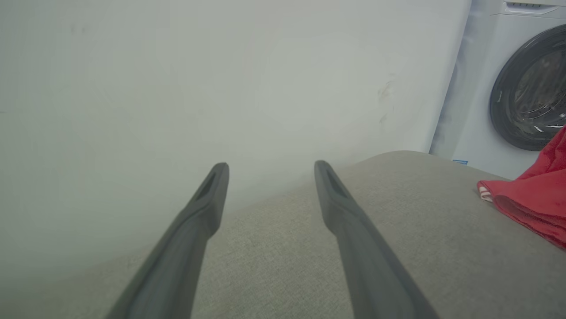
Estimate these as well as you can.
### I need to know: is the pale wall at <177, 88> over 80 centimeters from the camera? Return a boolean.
False

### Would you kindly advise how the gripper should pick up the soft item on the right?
Pinch a fold gently and lift slowly.

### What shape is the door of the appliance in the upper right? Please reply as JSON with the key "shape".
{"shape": "round"}

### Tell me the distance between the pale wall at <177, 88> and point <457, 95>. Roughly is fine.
108 centimeters

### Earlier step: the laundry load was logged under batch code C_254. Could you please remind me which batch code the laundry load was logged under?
C_254

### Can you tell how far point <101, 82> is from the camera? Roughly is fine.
It's 30 centimeters away.

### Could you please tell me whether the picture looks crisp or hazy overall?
Somewhat hazy and low in contrast.

